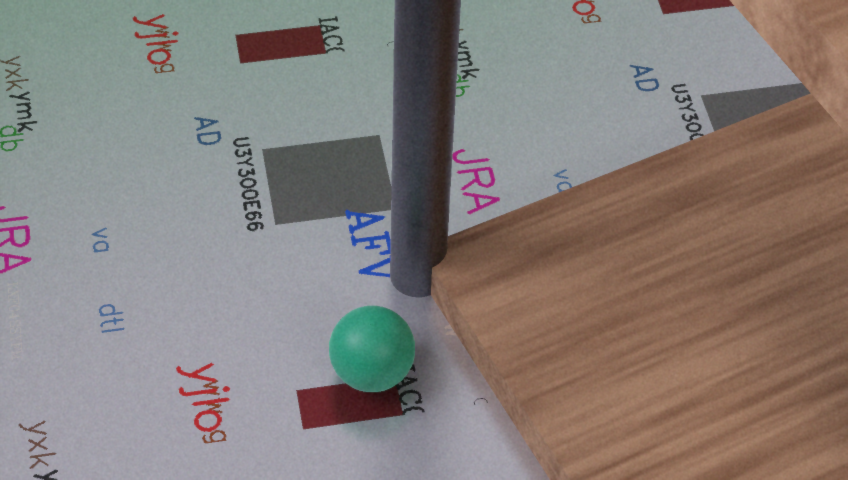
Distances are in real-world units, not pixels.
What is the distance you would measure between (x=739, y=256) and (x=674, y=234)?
0.080ft

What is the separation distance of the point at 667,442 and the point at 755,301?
0.069 metres

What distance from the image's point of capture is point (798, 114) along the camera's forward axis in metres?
0.698

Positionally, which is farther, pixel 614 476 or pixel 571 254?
pixel 571 254

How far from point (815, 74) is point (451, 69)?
21.2cm

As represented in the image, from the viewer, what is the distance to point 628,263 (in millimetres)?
651

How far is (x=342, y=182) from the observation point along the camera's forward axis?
27.26 inches

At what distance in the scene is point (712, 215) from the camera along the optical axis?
0.666 metres

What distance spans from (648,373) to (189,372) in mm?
158

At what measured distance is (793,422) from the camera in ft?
2.005

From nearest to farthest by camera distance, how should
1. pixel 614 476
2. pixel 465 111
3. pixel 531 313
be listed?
pixel 614 476 < pixel 531 313 < pixel 465 111

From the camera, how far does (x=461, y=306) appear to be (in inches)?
25.10

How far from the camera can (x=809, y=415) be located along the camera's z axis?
0.613 metres

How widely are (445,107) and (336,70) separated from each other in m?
0.152

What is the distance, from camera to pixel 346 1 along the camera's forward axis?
753mm

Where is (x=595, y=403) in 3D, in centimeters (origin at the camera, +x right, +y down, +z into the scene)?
(5.7, 5.5, 61.4)

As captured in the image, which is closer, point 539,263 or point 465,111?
point 539,263

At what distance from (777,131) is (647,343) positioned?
0.114 m

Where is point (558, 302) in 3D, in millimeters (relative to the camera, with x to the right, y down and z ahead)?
(47, 22, 640)

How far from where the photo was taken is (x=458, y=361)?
0.643 metres

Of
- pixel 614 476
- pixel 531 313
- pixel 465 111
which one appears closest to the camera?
pixel 614 476

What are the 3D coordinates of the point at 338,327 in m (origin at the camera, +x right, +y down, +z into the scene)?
(-0.029, 0.030, 0.621)
